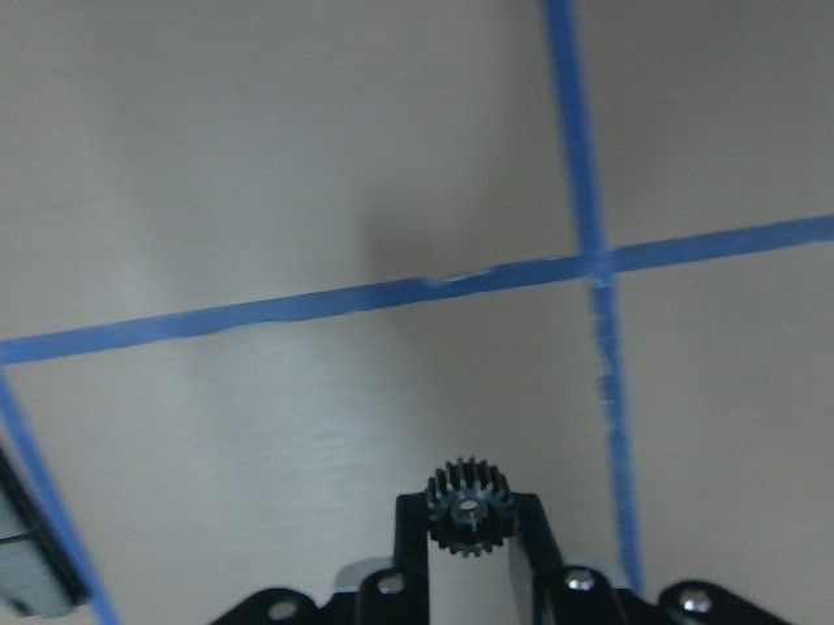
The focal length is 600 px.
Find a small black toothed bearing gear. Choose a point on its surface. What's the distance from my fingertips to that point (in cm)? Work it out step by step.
Where the fingertips would meet: at (467, 531), depth ≈ 16.0 cm
Small black toothed bearing gear: at (467, 494), depth ≈ 15.0 cm
Ahead = object depth − fingertip depth = 15.0 − 16.0 = -1.0 cm
Right of the fingertips ≈ -0.1 cm
Down from the fingertips ≈ -1.3 cm
Distance = √(ahead² + right² + down²) = √((-1.0)² + (-0.1)² + (-1.3)²) = 1.6 cm
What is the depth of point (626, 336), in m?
0.239
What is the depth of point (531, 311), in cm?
23.4
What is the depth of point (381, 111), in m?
0.208
